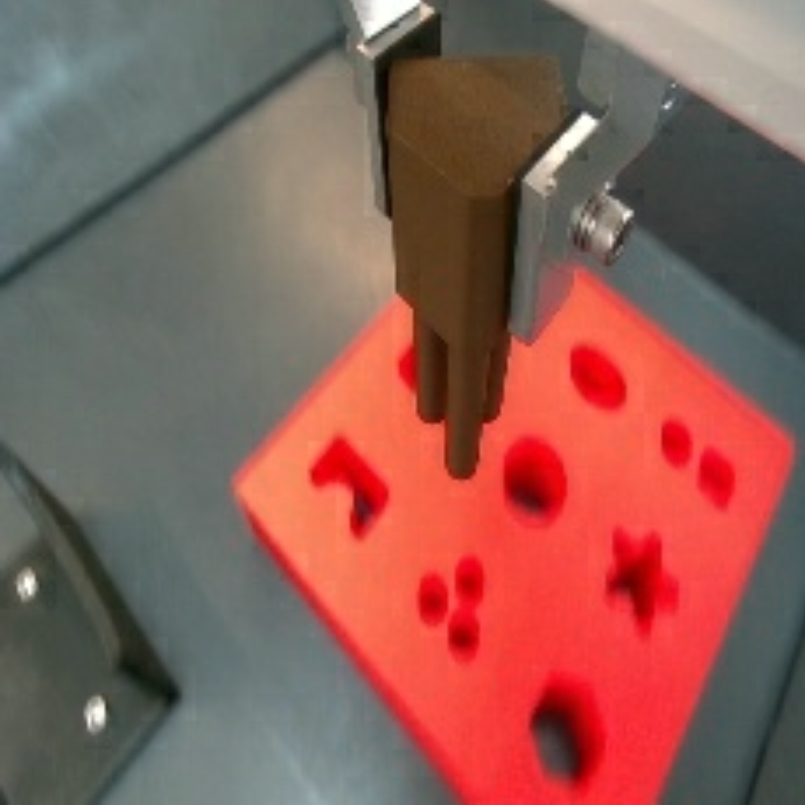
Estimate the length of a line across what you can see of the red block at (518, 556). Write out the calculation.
True span ≈ 23.2 cm
Endpoints: (389, 700), (693, 361)
Span in pixels = √((693 - 389)² + (700 - 361)²) = 455 px
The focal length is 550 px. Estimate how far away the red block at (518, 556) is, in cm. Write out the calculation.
Depth = focal length × true span / span in pixels = 550 × 23.2 / 455 = 28.0 cm
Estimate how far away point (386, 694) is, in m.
0.268
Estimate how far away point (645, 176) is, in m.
0.431
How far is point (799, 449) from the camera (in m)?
0.371
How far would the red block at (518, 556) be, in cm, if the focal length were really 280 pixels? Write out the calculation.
Depth = focal length × true span / span in pixels = 280 × 23.2 / 455 = 14.3 cm
